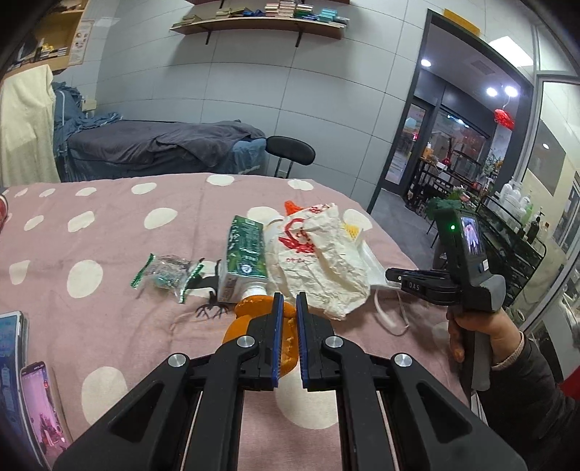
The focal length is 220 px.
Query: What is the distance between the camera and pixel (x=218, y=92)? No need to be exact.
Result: Around 1.23 metres.
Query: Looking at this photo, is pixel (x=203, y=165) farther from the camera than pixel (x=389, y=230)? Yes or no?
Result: no
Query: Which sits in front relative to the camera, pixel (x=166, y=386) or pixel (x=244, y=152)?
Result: Pixel (x=166, y=386), I think.
